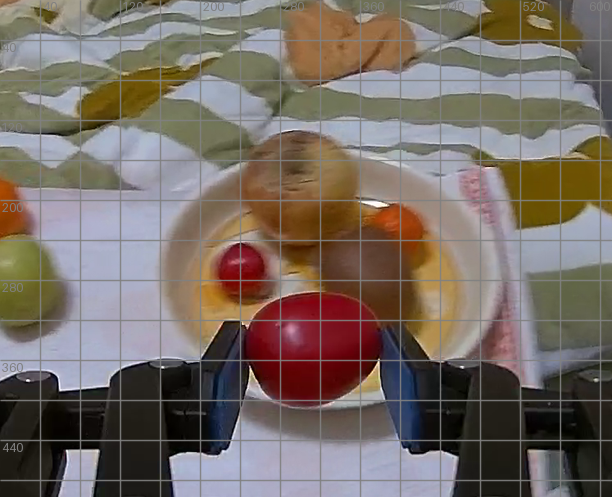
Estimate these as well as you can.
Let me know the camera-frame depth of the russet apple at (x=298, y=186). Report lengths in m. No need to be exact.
0.35 metres
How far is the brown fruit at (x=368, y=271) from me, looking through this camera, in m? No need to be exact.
0.33 metres
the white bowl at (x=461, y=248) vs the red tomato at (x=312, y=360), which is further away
The white bowl
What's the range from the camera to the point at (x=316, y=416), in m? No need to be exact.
0.31 metres
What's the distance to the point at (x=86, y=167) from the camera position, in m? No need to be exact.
0.68 metres
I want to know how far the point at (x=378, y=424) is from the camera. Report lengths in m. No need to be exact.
0.31 metres
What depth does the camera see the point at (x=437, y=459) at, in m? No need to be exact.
0.29 metres
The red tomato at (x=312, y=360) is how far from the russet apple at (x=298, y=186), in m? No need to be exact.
0.23 metres
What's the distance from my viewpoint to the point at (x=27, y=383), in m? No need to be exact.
0.09 metres
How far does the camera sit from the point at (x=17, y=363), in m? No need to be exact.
0.33 metres
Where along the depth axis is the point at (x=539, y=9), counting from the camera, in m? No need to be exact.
1.06 metres
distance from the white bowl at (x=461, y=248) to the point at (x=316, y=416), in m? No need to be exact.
0.14 metres
